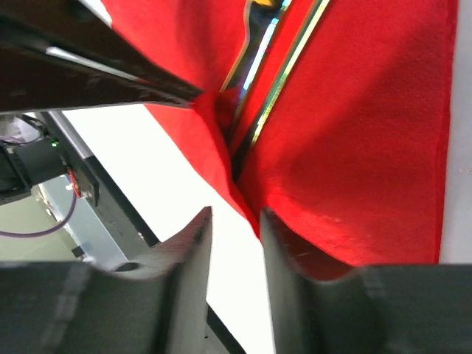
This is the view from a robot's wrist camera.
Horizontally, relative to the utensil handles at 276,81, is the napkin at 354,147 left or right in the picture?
right
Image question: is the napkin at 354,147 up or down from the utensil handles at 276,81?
down
